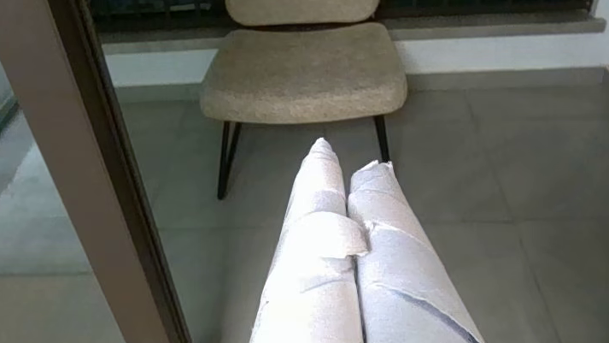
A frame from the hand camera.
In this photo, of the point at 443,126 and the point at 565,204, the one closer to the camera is the point at 565,204.
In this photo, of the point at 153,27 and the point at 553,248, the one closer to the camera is the point at 553,248.
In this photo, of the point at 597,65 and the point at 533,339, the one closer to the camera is the point at 533,339.
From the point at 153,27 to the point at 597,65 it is 1.81 meters.
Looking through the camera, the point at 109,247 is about 0.81 meters away.
